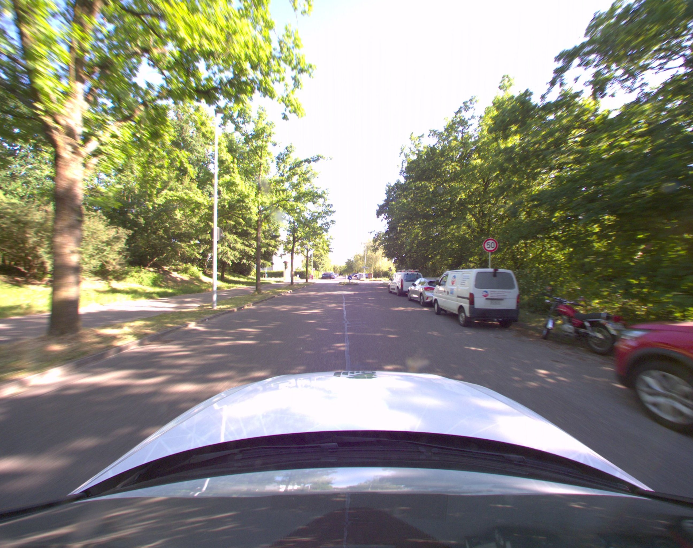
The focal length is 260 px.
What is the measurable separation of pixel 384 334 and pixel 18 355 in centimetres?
700

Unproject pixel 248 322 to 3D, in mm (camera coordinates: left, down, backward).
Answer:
(3483, 1651, -8756)

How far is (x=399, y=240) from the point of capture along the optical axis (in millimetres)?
24052

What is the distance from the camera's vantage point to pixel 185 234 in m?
19.3

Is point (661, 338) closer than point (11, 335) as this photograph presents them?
Yes

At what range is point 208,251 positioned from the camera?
2370 centimetres

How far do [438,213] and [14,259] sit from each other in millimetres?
20319

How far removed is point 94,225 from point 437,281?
672 inches

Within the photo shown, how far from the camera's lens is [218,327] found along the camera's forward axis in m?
8.10

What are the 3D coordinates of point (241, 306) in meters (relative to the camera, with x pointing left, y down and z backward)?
(5.29, 1.60, -12.49)

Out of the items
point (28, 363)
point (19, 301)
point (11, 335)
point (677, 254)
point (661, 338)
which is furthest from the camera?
point (19, 301)

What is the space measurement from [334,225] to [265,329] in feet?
84.7

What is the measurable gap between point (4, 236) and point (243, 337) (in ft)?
39.2

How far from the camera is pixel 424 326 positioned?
308 inches

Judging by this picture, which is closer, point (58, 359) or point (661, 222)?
point (58, 359)

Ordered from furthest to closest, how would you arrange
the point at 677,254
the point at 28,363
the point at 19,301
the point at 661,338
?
1. the point at 19,301
2. the point at 677,254
3. the point at 28,363
4. the point at 661,338

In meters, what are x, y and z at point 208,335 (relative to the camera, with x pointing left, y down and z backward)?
(3.82, 1.65, -6.93)

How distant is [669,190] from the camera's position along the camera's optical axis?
4.97 m

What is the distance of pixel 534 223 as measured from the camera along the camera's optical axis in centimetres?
973

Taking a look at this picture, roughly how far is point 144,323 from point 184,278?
15005 mm

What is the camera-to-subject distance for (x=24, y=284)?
1189cm

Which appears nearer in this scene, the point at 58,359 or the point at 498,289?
the point at 58,359

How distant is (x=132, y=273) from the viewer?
1650 centimetres
